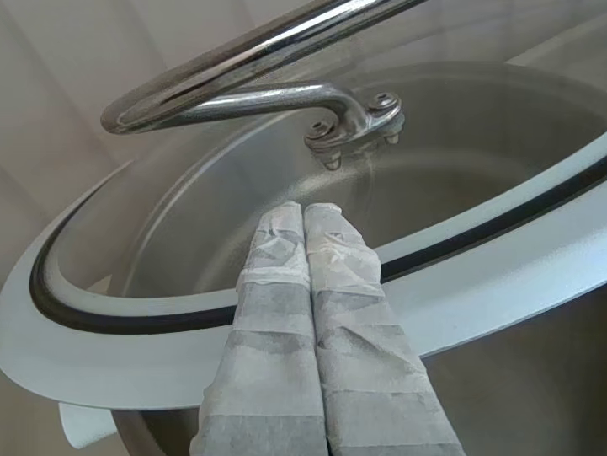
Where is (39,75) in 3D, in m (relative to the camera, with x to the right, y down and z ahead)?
(-0.188, -0.108, 0.379)

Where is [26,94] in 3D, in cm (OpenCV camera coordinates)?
(-20.0, -9.6, 38.4)

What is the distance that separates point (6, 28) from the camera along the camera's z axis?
1.158 ft

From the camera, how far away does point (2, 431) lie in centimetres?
44.4

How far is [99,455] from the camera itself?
40.4 centimetres

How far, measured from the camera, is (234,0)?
1.345 feet

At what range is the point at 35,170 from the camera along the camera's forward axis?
1.381ft

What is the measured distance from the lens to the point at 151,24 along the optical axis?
1.285 ft

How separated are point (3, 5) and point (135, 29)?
0.280 feet

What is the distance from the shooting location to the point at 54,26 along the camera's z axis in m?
0.36

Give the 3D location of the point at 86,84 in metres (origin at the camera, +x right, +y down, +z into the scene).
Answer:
(-0.160, -0.105, 0.397)

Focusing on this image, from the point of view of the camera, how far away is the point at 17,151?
0.41 meters

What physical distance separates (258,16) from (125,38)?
10.3 centimetres

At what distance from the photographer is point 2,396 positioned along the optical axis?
46.7 centimetres
